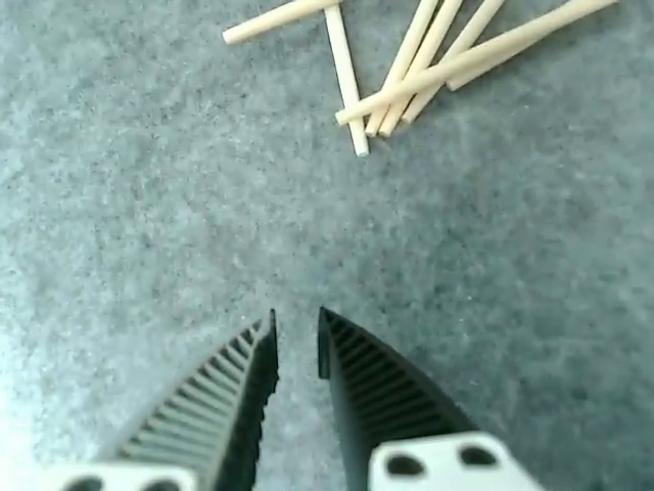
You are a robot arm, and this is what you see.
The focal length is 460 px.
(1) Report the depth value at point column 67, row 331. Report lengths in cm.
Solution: 14.5
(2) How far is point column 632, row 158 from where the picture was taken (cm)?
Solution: 12.3
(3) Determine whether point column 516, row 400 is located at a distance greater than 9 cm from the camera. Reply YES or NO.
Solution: YES
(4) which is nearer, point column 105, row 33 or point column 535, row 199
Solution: point column 535, row 199
